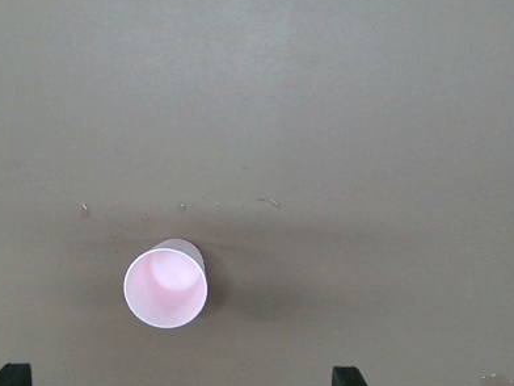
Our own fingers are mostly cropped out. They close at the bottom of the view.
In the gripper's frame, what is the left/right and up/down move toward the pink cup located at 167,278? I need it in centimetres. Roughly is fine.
You'd move 4 centimetres left and 7 centimetres down.

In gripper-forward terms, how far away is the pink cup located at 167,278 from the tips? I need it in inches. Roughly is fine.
Around 15 inches forward.

